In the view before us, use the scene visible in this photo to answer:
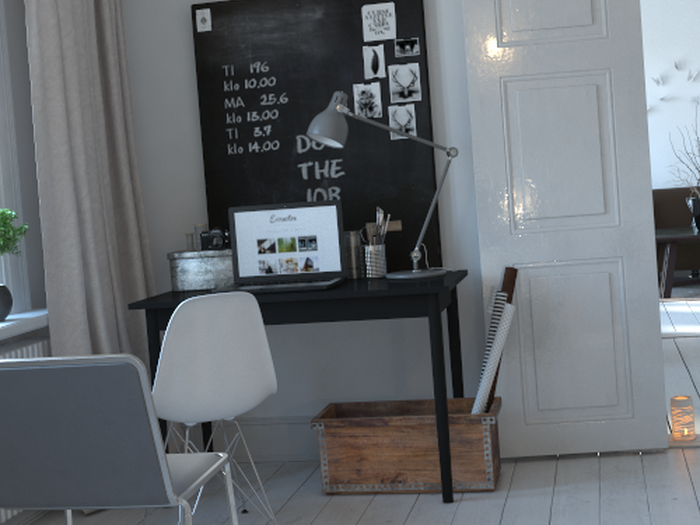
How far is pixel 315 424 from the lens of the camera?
452cm

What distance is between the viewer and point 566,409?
190 inches

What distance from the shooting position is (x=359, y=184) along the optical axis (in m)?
4.99

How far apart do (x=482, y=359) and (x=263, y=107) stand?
1.35 m

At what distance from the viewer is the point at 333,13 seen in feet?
16.2

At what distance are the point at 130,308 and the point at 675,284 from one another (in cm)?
656

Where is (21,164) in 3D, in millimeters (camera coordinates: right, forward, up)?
(-1243, 4659, 371)

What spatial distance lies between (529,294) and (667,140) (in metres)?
7.24

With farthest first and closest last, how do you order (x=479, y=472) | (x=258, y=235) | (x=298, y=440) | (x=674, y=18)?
(x=674, y=18)
(x=298, y=440)
(x=258, y=235)
(x=479, y=472)

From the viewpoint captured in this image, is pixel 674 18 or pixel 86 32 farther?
pixel 674 18

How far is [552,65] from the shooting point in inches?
186

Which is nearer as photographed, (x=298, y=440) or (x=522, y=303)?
(x=522, y=303)

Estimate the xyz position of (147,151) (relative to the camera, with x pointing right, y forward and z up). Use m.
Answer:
(-0.85, 5.21, 0.47)

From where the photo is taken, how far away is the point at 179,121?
5168 millimetres

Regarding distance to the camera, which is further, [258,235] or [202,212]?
[202,212]

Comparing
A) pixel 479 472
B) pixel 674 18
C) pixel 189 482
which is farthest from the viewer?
pixel 674 18

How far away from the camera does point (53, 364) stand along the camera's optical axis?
2.77 metres

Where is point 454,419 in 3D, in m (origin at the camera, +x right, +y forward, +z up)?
(0.37, 4.42, -0.55)

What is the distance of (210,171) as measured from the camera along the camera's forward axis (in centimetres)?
510

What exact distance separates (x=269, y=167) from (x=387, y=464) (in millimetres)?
1330

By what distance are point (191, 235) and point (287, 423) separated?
888 mm

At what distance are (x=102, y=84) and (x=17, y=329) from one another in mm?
1222

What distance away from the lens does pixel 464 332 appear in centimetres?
501
